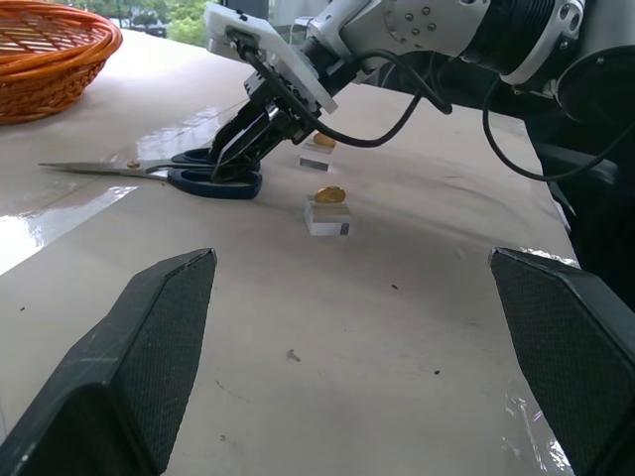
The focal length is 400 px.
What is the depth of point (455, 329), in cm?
22.3
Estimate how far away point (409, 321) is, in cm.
22.4
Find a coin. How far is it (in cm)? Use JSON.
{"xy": [329, 194], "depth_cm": 28.7}
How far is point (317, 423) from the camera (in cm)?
16.5
